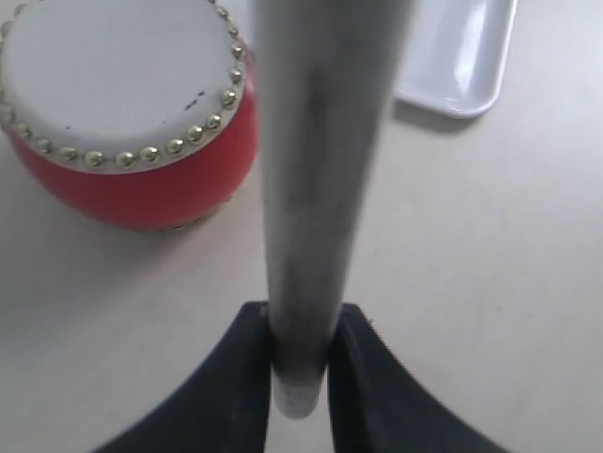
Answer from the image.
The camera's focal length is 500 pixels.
What's the straight distance from the red drum seen at (x=117, y=95) over to the surface at (x=258, y=368), in cm? Round it.
I get 19 cm.

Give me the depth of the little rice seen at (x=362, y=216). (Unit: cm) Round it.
This image doesn't seem to have a little rice in it.

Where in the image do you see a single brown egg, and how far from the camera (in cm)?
No single brown egg in view, so I can't say.

Camera-to-white tray seen at (x=467, y=43) range, in cm? Round it.
It's about 40 cm away.

